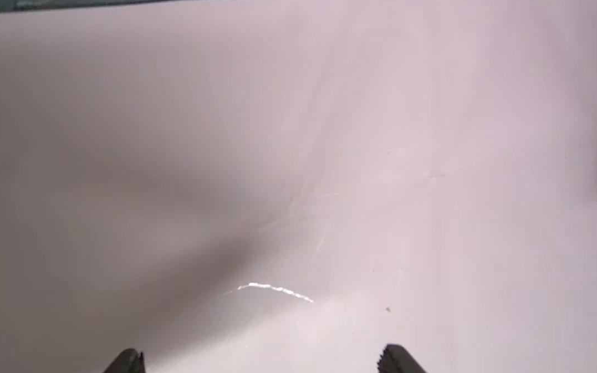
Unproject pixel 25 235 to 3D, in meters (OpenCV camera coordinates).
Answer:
(-0.074, 0.013, 0.095)

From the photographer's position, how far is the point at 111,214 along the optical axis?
0.344 feet

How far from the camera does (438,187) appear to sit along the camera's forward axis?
0.538 ft

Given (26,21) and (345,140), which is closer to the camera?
(26,21)

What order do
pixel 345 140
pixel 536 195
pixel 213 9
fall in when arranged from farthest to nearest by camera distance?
pixel 536 195 > pixel 345 140 > pixel 213 9

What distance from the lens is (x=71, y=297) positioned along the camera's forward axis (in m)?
0.10

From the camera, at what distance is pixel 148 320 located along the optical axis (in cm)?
11.3

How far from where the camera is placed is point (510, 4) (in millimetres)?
177

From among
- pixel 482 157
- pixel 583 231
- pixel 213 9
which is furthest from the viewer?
pixel 583 231

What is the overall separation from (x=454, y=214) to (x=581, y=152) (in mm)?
95

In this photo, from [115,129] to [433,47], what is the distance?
0.417ft

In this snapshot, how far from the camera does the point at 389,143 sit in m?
0.15

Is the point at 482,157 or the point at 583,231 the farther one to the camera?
the point at 583,231

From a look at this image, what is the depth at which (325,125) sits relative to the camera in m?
0.14

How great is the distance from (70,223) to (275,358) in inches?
3.20

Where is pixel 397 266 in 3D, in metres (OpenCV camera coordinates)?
(0.039, 0.030, 0.158)

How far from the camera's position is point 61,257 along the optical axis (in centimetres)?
10.0

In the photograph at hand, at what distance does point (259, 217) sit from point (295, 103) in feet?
0.13

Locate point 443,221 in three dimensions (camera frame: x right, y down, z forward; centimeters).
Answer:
(6.1, 1.3, 16.7)

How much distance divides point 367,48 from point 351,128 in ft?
0.10

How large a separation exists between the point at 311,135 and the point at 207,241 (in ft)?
0.16

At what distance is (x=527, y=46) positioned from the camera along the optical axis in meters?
0.18

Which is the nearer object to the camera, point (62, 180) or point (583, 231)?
point (62, 180)
